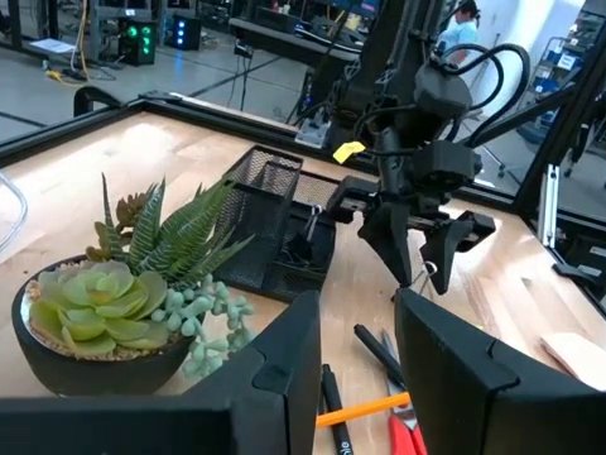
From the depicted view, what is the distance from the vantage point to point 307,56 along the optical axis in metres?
1.240

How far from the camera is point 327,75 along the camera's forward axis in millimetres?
1184

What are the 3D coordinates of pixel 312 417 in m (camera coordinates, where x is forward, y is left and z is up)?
(0.082, -0.002, -0.039)

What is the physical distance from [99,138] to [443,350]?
2.029 ft

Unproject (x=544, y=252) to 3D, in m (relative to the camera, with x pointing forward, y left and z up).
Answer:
(0.612, -0.372, -0.038)

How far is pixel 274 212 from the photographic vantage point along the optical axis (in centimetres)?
35.1

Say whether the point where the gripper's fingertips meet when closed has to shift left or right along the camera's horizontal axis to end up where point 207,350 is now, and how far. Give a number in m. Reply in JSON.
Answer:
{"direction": "left", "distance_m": 0.068}

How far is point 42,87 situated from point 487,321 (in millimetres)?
3782

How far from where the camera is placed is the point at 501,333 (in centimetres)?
40.4

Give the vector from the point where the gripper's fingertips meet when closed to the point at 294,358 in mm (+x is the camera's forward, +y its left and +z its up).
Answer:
(-41, 15, -2)

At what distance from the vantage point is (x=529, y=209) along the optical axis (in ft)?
2.389

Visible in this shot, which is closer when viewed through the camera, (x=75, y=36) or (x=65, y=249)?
(x=65, y=249)

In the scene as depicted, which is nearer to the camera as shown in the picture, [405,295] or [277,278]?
[405,295]

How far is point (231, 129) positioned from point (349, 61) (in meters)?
0.564

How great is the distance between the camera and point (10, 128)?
2.532m

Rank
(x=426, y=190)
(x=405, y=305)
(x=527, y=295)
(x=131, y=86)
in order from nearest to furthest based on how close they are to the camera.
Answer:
(x=405, y=305), (x=426, y=190), (x=527, y=295), (x=131, y=86)

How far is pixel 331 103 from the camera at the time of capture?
73.7cm

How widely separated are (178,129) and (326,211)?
1.246 feet

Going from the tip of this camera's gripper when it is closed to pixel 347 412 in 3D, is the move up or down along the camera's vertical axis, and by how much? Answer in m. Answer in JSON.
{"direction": "down", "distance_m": 0.103}

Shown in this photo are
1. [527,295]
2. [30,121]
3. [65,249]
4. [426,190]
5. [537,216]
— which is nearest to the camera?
[65,249]

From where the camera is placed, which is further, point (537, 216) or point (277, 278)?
point (537, 216)

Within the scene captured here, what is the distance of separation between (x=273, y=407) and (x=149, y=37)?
4868mm

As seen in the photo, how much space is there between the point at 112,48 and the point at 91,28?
0.308m

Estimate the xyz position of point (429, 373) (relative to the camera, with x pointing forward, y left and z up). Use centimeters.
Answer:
(7.8, -2.5, -2.8)

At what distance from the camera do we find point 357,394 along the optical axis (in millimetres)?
296

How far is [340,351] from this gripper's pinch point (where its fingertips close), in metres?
0.235

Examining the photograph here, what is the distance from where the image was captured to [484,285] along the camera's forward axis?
0.480m
